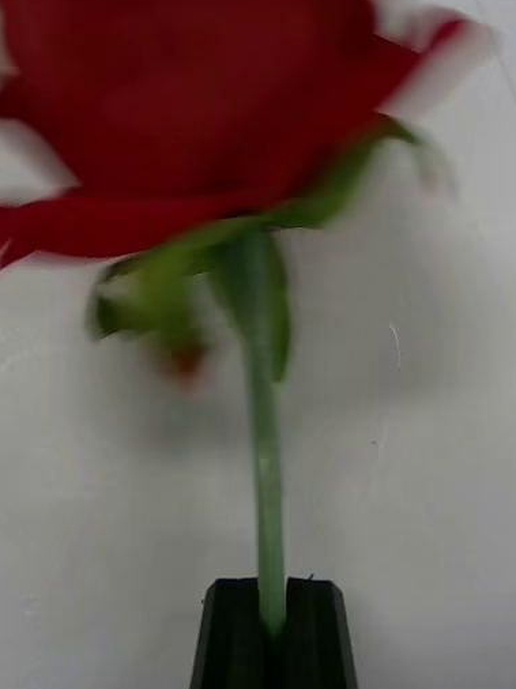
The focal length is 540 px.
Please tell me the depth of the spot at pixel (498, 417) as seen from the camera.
Somewhere near 127 millimeters.

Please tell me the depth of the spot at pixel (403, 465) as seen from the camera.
Somewhere near 123 millimeters.

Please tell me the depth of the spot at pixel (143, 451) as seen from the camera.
Somewhere near 121 millimeters.

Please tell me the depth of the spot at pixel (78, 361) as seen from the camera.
Somewhere near 126 millimeters.

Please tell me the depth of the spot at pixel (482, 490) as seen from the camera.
Somewhere near 122 millimeters.

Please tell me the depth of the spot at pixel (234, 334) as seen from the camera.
Somewhere near 130 millimeters.

